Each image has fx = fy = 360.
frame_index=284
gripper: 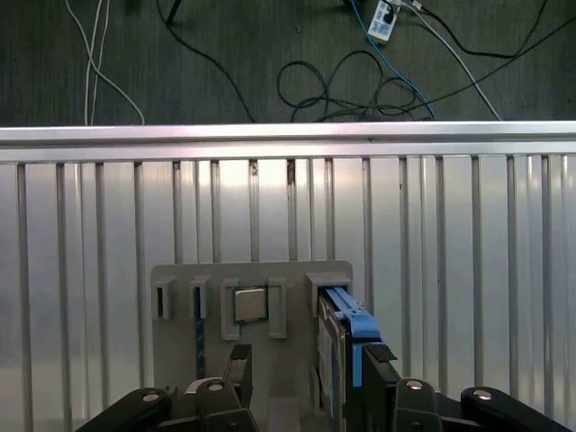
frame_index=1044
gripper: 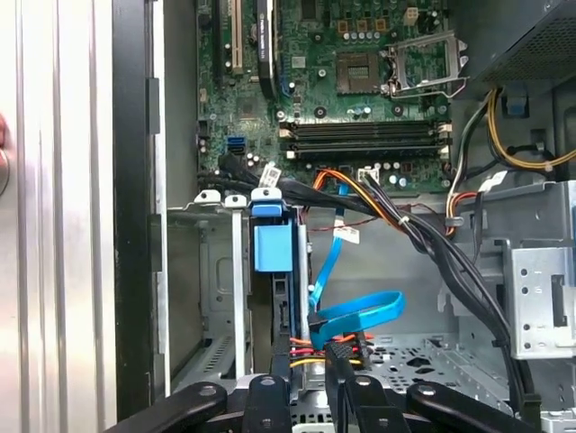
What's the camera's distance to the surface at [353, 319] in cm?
21
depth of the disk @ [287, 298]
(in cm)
21
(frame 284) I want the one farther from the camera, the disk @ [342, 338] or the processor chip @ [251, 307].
processor chip
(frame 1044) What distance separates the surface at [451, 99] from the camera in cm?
35
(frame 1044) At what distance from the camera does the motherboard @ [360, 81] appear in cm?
35
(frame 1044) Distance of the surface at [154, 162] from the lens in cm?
20
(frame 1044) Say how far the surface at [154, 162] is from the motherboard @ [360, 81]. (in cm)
23
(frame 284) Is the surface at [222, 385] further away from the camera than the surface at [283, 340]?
Nope.
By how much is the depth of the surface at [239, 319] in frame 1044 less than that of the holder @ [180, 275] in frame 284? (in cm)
16
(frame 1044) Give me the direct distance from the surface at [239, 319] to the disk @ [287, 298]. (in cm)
3
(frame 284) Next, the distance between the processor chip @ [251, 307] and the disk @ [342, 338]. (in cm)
15
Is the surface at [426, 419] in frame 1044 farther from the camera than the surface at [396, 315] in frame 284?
Nope.
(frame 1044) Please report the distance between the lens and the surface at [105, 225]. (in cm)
37
